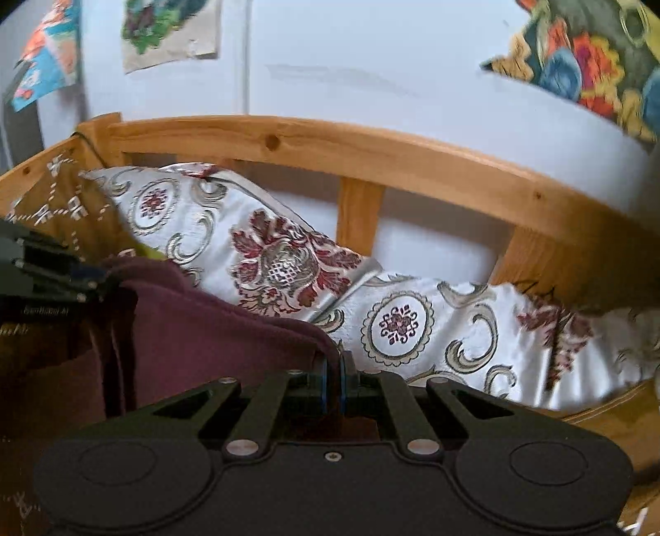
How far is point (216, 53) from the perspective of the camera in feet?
1.019

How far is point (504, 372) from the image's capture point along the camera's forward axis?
0.709ft

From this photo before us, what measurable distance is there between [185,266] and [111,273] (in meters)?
0.101

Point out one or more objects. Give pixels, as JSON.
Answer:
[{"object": "maroon garment", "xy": [206, 330]}]

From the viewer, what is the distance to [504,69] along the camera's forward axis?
0.712 feet

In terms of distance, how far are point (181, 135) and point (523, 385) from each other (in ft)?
1.548

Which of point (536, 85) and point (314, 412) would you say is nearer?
point (314, 412)

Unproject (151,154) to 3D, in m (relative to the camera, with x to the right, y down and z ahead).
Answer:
(-0.292, -0.206, 0.392)

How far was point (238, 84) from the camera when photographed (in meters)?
0.334

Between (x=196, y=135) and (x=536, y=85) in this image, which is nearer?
(x=536, y=85)

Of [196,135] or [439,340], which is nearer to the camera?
[439,340]

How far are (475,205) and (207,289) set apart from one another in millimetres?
282

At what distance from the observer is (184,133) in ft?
1.102

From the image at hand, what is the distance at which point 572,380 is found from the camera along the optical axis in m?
0.182

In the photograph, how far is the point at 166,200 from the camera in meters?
0.319

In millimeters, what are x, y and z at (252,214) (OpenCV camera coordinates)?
(-95, -81, 339)

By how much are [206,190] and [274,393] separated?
1.052ft

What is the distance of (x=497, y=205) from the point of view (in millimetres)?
249
